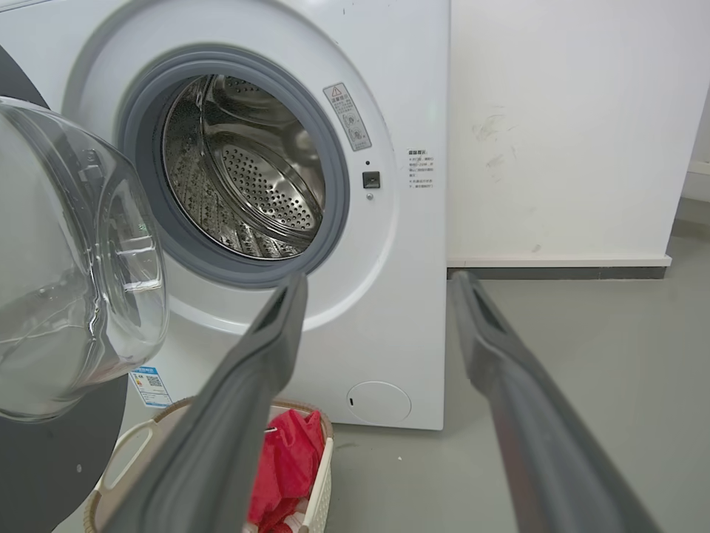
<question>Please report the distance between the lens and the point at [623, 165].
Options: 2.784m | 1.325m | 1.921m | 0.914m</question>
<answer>0.914m</answer>
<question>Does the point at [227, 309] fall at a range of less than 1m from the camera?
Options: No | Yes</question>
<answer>Yes</answer>
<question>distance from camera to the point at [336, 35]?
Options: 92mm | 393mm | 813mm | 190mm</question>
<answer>393mm</answer>
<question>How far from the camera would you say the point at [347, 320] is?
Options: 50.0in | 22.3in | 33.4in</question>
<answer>22.3in</answer>
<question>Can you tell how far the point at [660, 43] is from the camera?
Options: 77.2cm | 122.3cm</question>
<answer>77.2cm</answer>
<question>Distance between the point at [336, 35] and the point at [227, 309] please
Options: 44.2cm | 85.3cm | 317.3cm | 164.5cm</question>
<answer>44.2cm</answer>
